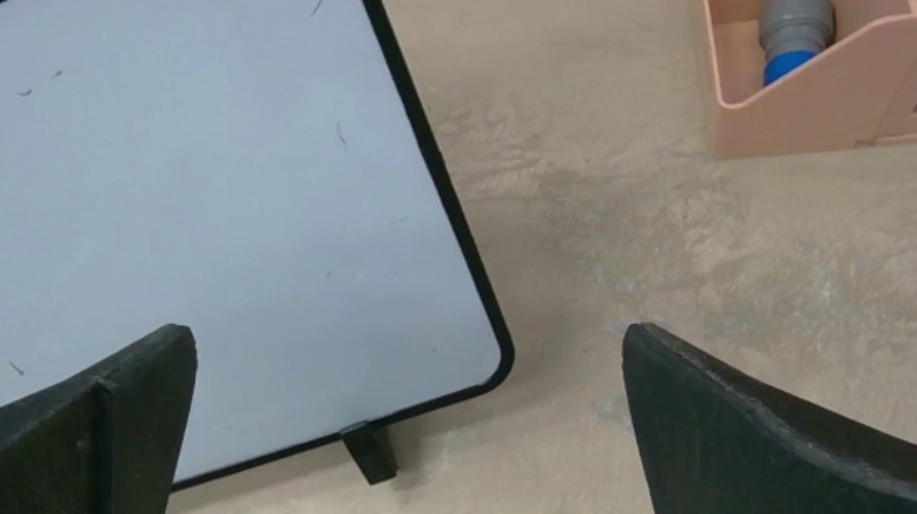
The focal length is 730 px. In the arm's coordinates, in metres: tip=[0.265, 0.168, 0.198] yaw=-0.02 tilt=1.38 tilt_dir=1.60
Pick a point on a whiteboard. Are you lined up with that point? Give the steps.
Whiteboard: pixel (119, 154)
Spot straight below the gripper: (533, 495)
Error right in the image ≈ -0.114 m
Error up in the image ≈ 0.094 m
Image right, in the arm's axes = (cos(yaw), sin(yaw)) = (cos(-0.02), sin(-0.02)) = (1.000, -0.020)
Image up, in the arm's axes = (-sin(yaw), cos(yaw)) = (0.020, 1.000)
Move = error right × image right + error up × image up = -0.114 × (1.000, -0.020) + 0.094 × (0.020, 1.000) = (-0.112, 0.096) m
Target = tip + move = (0.265, 0.168) + (-0.112, 0.096) = (0.153, 0.264) m
Distance to move = √((-0.112)² + 0.096²) = 0.148 m
Lined up (within 0.02 m)? 0.148 ≥ 0.02, so no
